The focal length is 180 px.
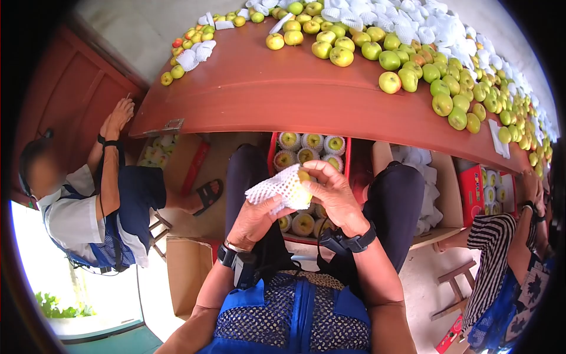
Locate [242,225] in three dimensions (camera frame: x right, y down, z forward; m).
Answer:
(-0.077, 0.070, 0.290)

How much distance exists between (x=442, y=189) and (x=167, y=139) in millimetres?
1221

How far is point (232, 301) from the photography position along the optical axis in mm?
241

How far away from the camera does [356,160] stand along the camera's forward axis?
0.740 meters

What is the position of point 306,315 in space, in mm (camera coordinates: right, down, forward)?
(25, 184, 203)

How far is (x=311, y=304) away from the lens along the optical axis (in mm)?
220

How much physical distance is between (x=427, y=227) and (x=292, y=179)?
2.040 feet

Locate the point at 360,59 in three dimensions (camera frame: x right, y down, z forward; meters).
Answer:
(0.227, -0.392, 0.445)

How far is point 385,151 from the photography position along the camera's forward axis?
0.545 meters

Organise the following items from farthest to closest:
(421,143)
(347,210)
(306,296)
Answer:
(421,143) > (347,210) > (306,296)

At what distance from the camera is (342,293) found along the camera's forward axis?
245mm

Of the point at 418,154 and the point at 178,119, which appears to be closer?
the point at 178,119

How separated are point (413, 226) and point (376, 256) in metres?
0.103

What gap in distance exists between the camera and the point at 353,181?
0.724 metres

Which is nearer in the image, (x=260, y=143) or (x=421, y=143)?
(x=421, y=143)

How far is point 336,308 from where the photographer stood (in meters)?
0.216

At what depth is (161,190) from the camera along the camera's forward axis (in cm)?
58.0

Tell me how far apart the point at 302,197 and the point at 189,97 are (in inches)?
21.85

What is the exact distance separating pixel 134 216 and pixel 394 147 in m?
1.080

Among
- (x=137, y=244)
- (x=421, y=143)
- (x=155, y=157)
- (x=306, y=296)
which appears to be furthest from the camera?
(x=155, y=157)

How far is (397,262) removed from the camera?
29.1 centimetres

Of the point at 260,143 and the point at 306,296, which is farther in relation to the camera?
the point at 260,143

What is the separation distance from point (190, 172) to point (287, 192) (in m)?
0.734
